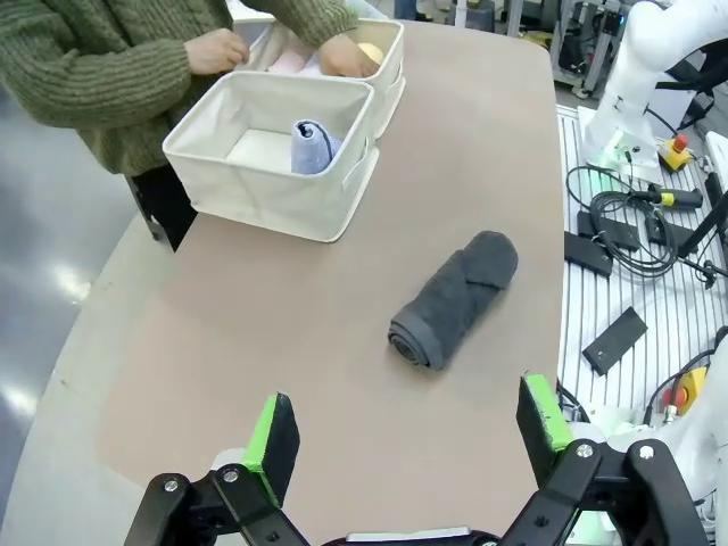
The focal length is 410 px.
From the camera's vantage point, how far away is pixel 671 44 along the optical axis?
537 millimetres

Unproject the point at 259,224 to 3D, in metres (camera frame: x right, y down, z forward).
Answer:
(-0.160, -0.082, 0.632)

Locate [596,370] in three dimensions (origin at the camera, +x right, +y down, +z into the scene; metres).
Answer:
(0.413, 0.164, 0.632)

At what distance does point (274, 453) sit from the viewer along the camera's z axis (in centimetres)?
11.5

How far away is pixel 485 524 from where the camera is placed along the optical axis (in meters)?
0.413

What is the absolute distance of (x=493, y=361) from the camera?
515 mm

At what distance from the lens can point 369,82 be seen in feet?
1.984

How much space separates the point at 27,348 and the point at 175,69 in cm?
174.2

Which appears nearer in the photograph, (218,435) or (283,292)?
(218,435)

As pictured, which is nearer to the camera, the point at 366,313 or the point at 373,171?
the point at 366,313

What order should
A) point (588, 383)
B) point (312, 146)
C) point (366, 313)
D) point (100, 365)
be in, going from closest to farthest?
point (312, 146)
point (366, 313)
point (588, 383)
point (100, 365)

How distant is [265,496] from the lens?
0.088m

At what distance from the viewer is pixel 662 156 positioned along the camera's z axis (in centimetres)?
85.6

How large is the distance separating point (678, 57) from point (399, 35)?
573mm

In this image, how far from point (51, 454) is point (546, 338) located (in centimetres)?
179.6

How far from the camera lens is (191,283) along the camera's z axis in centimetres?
59.1

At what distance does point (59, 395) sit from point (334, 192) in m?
1.602

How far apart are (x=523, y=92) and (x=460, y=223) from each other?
16.36 inches

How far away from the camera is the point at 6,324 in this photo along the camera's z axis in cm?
155.2

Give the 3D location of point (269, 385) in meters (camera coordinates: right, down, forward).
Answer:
(-0.120, 0.140, 0.513)

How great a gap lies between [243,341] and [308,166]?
0.249m

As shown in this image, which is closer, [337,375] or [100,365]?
[337,375]

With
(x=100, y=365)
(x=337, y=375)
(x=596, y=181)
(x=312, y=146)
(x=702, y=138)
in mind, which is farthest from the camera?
(x=702, y=138)
